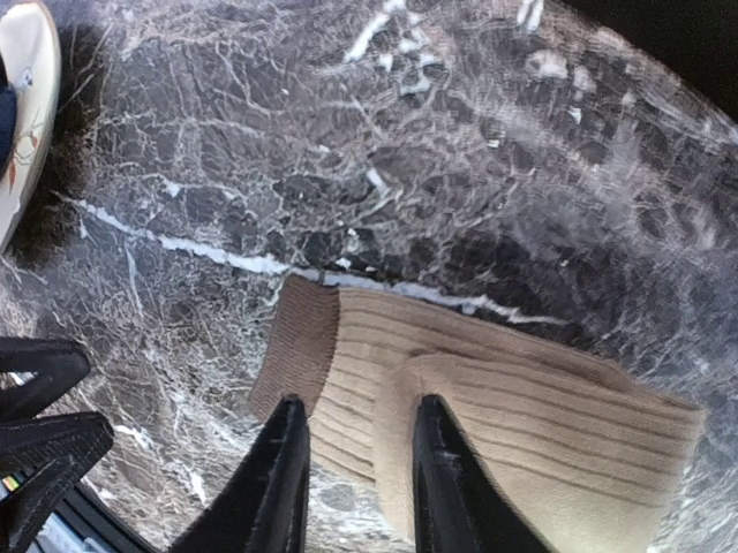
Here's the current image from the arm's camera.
**Question:** the depth at point x=352, y=263?
**Answer:** 14.8 cm.

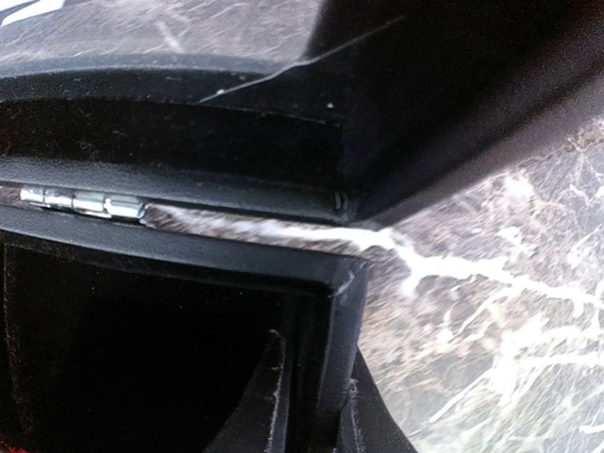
**Question:** the depth at point x=416, y=326?
**Answer:** 13.6 cm.

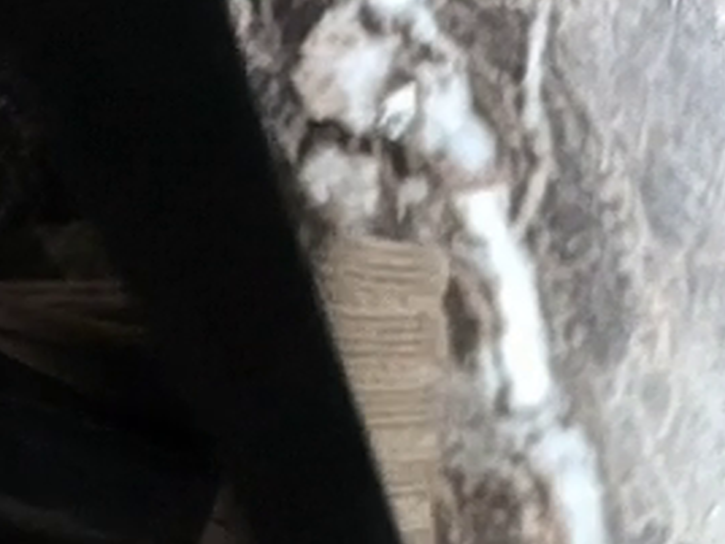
**Question:** the depth at point x=664, y=201?
**Answer:** 9.8 cm.

